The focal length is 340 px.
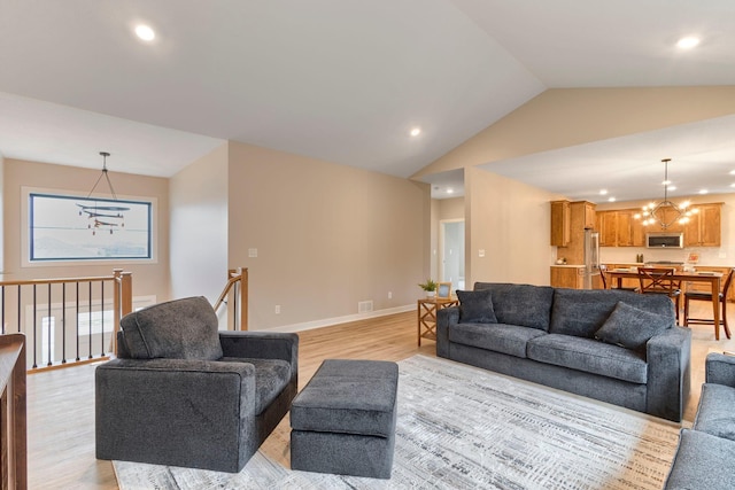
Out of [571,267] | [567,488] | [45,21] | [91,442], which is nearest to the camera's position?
[567,488]

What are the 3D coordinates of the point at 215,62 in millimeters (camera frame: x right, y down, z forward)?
(-1430, -1716, 3182)

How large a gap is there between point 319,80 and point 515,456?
3.74 metres

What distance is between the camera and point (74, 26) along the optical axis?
8.67 ft

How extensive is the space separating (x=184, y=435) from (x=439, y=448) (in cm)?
145

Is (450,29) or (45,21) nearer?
(45,21)

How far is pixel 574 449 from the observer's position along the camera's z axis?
205 cm

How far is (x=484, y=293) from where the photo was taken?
3736 millimetres

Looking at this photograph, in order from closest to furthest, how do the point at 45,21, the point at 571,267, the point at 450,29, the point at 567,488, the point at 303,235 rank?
the point at 567,488, the point at 45,21, the point at 450,29, the point at 303,235, the point at 571,267

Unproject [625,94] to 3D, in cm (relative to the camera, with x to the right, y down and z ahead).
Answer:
(313, -183, 411)

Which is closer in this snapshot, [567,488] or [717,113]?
[567,488]

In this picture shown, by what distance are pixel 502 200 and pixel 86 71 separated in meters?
5.96

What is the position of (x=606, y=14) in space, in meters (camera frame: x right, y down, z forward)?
(1.88, -1.81, 2.66)

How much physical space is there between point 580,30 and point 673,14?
2.12 feet

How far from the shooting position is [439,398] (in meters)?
2.72

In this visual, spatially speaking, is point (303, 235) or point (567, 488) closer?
point (567, 488)

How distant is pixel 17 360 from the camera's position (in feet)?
3.93

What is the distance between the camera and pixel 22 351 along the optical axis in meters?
1.25

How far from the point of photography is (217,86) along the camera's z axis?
3.46 m

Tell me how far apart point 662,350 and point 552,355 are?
2.38 feet

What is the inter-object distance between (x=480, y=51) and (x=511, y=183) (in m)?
3.24

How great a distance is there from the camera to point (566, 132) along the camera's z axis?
4605 mm

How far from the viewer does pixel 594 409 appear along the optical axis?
8.41 feet
